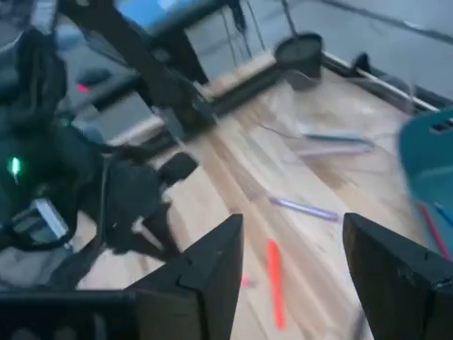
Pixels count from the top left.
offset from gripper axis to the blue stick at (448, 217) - right: 265 mm, down: 168 mm
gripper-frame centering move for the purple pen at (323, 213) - right: 90 mm, down: 195 mm
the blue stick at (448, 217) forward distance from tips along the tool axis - 306 mm
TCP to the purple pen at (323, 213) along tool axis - 368 mm
